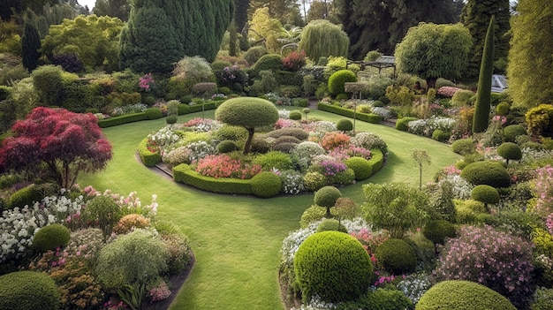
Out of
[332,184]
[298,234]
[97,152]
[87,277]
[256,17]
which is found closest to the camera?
[87,277]

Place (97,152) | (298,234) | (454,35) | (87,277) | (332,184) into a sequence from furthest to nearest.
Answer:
(454,35)
(332,184)
(97,152)
(298,234)
(87,277)

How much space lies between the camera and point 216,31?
3359cm

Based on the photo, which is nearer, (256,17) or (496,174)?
(496,174)

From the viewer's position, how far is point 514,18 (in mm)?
16656

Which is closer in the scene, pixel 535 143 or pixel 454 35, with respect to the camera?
pixel 535 143

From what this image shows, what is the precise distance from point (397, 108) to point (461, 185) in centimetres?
1260

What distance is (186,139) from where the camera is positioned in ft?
53.5

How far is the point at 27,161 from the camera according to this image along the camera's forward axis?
997 centimetres

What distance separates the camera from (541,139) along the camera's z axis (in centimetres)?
1490

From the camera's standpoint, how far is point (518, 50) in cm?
1642

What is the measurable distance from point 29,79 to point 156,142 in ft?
38.3

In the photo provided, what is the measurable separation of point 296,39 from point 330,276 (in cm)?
3776

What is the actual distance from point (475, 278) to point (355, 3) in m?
41.7

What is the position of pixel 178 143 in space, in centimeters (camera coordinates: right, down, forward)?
(-419, -49, 1614)

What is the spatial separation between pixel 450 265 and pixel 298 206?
5.42 meters

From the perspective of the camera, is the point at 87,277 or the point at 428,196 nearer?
the point at 87,277

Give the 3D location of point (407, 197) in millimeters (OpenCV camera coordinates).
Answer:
(3038, 982, 8703)

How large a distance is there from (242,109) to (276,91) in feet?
55.1

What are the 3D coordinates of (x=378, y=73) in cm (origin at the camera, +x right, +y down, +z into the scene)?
(840, -669, 3094)

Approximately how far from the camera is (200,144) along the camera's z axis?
51.0 feet

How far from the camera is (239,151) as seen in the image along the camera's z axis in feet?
49.8

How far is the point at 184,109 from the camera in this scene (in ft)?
82.1
